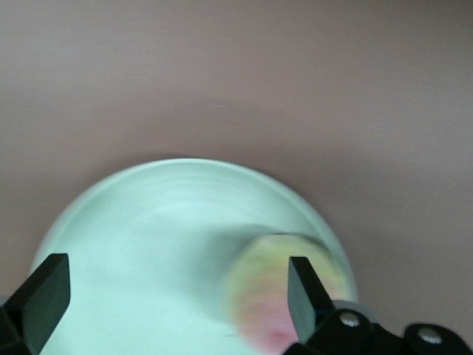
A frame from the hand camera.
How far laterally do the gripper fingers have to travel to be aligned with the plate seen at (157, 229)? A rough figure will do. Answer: 25 mm left
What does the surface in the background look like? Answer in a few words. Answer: Plain, brownish-grey surface
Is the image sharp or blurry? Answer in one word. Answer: Blurry
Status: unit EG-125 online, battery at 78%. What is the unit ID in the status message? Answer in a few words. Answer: EG-125
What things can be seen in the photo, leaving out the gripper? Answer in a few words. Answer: A plate and a yellow-and-pink round object
